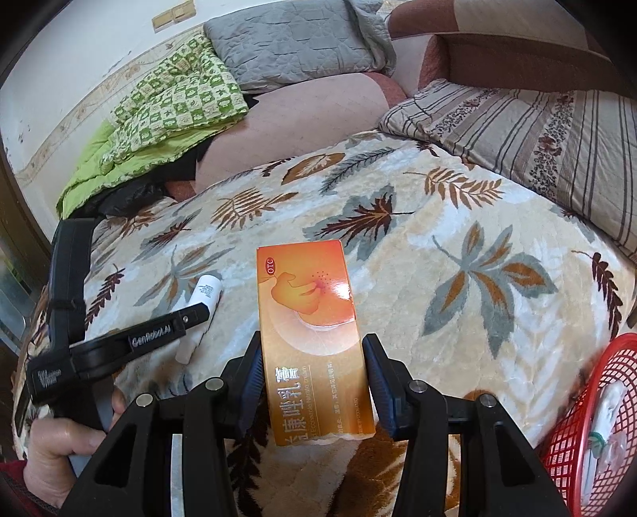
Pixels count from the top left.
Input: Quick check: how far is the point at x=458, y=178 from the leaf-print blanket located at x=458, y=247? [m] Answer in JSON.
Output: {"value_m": 0.172}
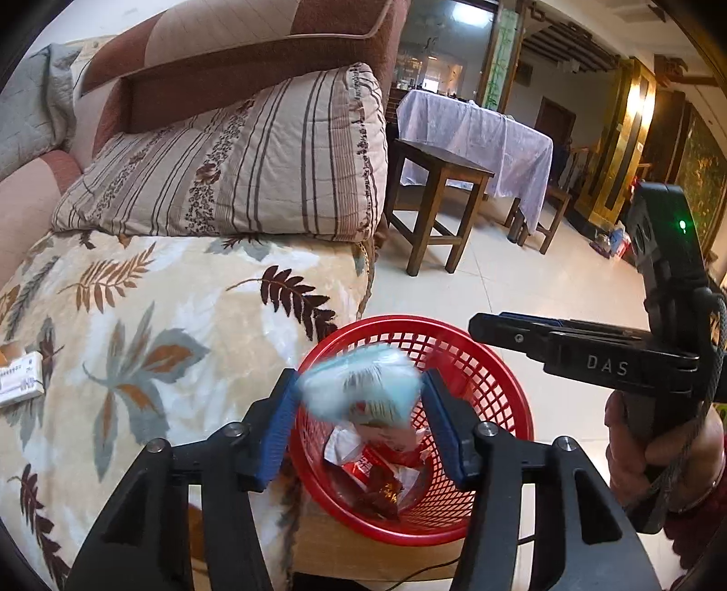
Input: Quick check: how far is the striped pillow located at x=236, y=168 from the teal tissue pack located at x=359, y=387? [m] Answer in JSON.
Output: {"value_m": 0.376}
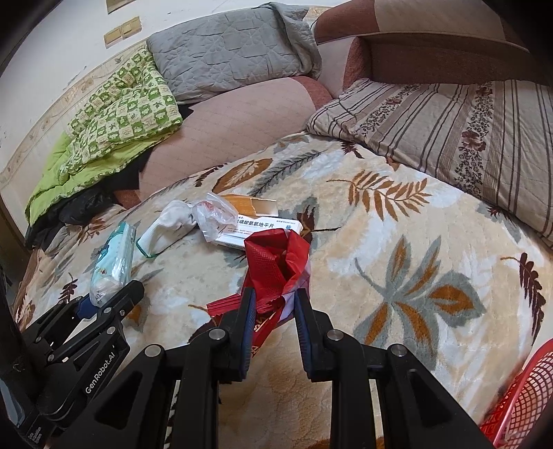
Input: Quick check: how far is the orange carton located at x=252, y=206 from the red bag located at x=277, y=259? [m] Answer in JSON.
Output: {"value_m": 0.167}
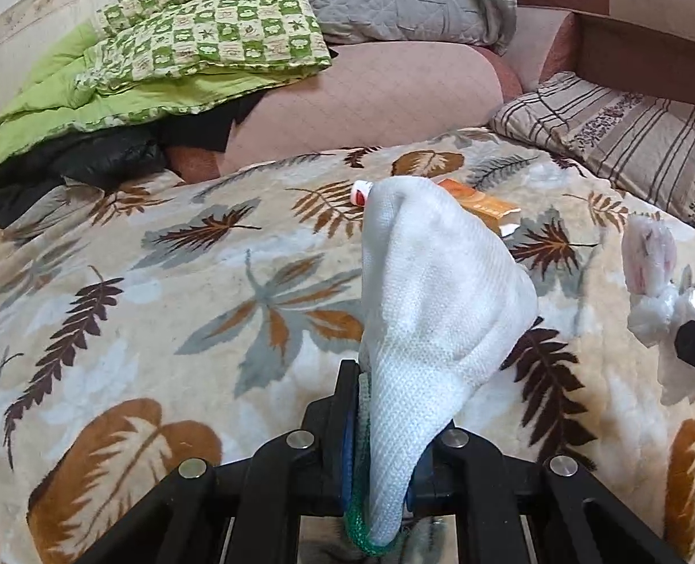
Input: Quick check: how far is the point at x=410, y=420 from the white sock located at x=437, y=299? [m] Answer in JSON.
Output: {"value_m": 0.029}
